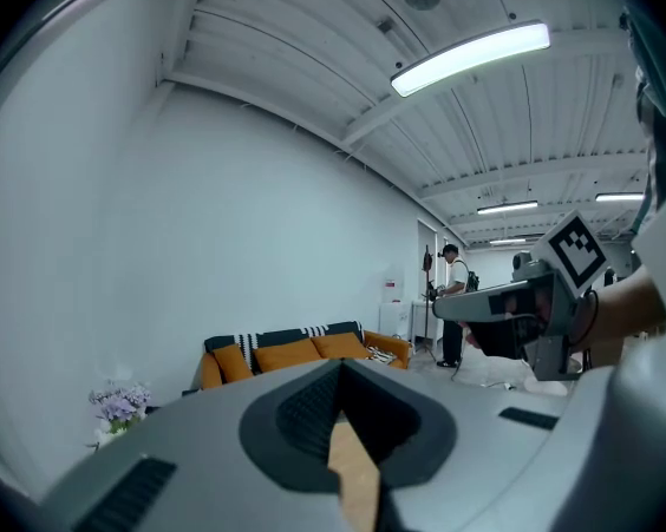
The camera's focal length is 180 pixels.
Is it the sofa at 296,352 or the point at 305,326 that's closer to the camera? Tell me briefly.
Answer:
The sofa at 296,352 is closer to the camera.
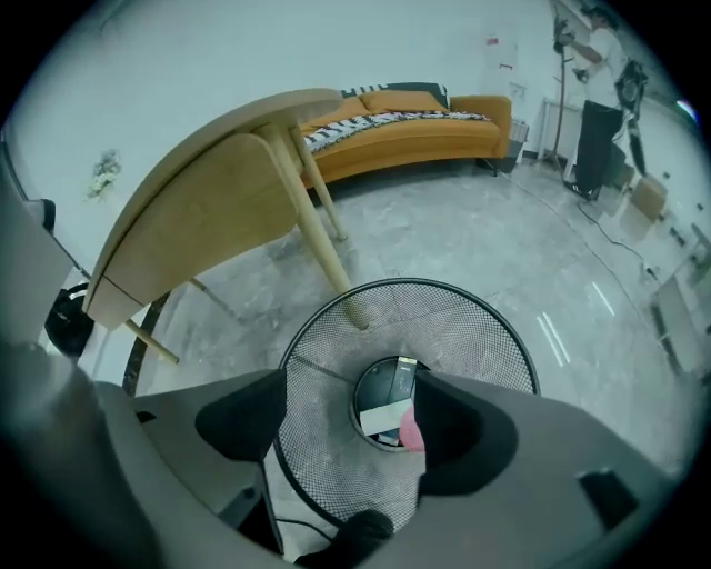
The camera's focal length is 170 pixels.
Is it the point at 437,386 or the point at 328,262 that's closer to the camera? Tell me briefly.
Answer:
The point at 437,386 is closer to the camera.
